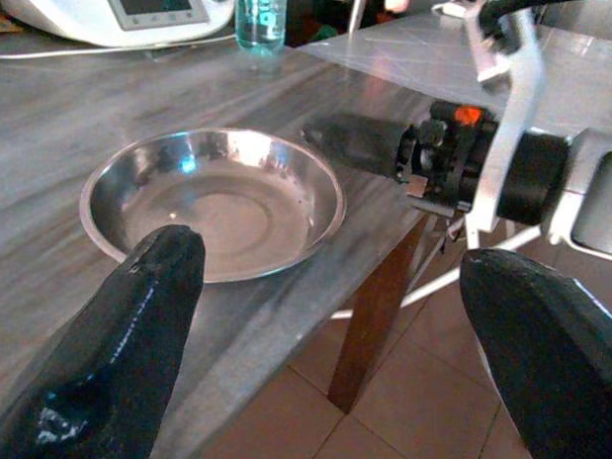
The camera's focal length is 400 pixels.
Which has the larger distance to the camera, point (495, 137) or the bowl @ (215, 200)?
The bowl @ (215, 200).

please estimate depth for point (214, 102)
Roughly 406 millimeters.

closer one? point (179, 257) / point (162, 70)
Point (179, 257).

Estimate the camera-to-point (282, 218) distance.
Roughly 276 millimeters.

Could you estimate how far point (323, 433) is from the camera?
Roughly 865 millimeters.

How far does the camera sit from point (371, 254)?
Roughly 260 millimeters.

